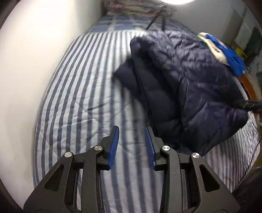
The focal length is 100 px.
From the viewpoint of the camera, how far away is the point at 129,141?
0.574ft

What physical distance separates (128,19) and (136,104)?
822 mm

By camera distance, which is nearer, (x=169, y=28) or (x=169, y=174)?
(x=169, y=174)

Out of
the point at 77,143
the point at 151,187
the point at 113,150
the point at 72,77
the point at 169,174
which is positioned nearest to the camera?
the point at 169,174

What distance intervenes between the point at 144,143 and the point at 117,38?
40.1cm

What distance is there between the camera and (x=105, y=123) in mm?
185

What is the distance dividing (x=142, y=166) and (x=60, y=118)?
0.198 meters

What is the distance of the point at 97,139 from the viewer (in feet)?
0.552

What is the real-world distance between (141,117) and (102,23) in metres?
0.776

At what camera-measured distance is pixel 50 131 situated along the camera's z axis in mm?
168

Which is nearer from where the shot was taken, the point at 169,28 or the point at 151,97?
the point at 151,97

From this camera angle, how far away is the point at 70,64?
262 mm

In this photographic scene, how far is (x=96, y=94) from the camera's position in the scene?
0.212 metres

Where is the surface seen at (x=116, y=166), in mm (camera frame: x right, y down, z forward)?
(-24, 108, 153)

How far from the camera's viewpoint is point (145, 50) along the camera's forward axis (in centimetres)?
21.1

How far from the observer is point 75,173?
0.175 feet

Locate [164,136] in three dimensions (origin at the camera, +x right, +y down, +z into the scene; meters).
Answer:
(0.061, 0.058, 0.170)

